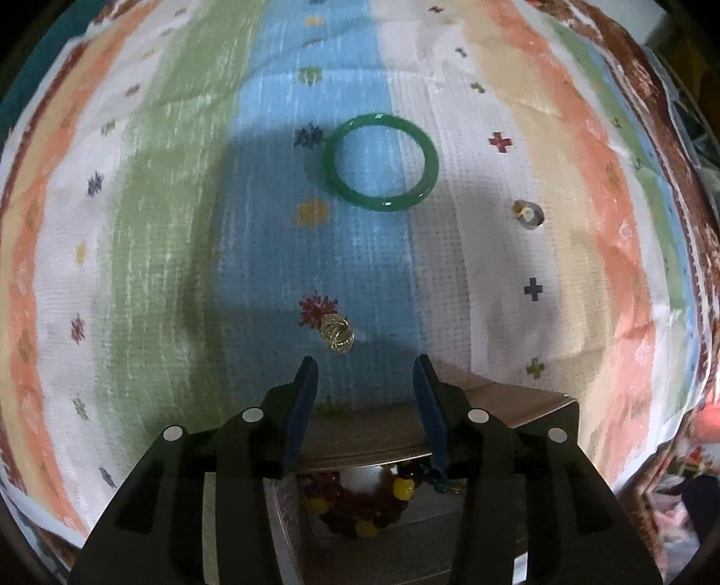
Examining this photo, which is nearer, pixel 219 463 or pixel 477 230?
pixel 219 463

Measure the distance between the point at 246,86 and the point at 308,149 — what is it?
0.088m

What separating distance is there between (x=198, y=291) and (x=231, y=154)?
0.092 meters

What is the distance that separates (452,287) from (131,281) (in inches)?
7.99

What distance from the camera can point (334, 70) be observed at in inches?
6.35

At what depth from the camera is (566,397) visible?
100mm

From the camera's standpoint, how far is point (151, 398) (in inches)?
4.81

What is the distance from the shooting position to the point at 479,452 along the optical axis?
0.062m

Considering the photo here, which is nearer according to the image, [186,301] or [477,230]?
[186,301]

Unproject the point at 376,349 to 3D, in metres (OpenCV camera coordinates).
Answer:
(0.006, 0.029, 0.151)

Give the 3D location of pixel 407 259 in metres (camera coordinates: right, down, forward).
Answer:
(0.024, -0.021, 0.158)

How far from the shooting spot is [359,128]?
0.161 m

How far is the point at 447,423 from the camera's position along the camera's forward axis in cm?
7.4

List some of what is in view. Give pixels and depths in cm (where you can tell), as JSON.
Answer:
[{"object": "striped cloth", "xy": [495, 252], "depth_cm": 16.4}, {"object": "silver ring", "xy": [528, 214]}, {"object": "green bangle", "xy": [380, 163]}, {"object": "small gold wire ring", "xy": [337, 335]}]

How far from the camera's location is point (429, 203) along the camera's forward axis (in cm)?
16.2

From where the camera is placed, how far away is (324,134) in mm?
158

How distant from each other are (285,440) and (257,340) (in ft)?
0.268
